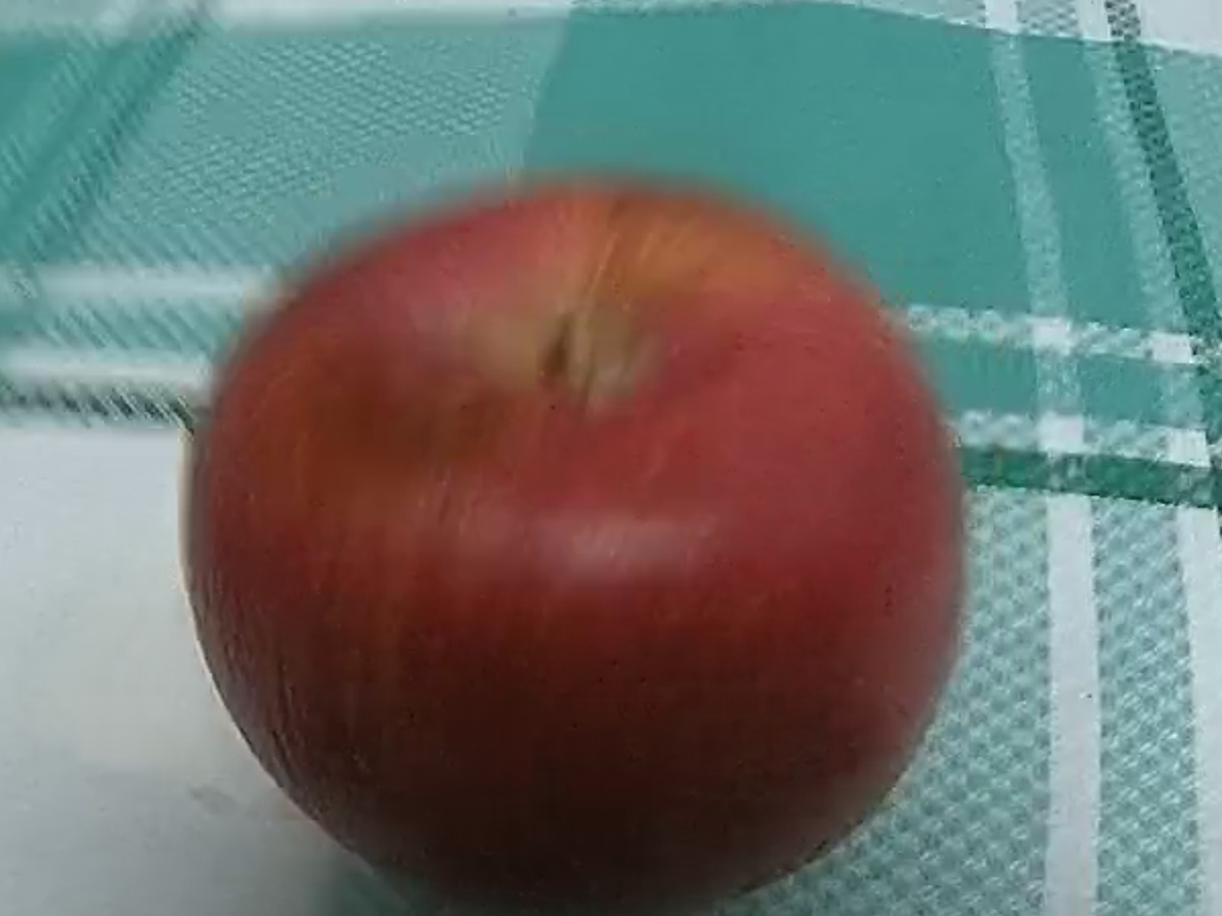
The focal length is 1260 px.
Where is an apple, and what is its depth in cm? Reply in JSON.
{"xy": [576, 547], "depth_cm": 8.2}
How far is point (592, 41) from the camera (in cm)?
20.2
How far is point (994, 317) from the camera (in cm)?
16.0
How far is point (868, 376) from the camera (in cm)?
9.2
